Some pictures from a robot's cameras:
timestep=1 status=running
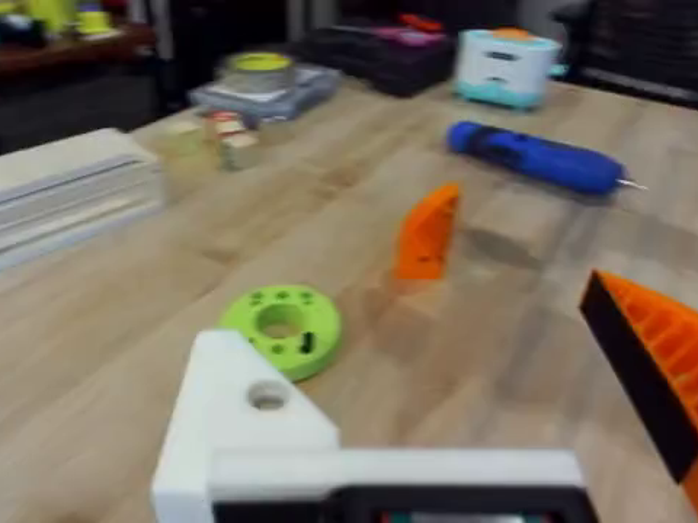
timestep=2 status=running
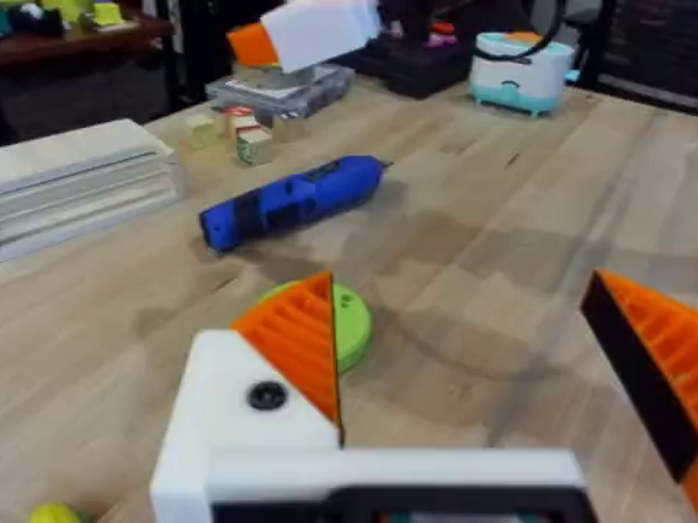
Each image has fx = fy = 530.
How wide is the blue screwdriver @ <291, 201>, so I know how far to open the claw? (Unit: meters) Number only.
0.047

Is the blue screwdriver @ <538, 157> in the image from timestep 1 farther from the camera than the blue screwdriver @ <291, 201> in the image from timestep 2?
yes

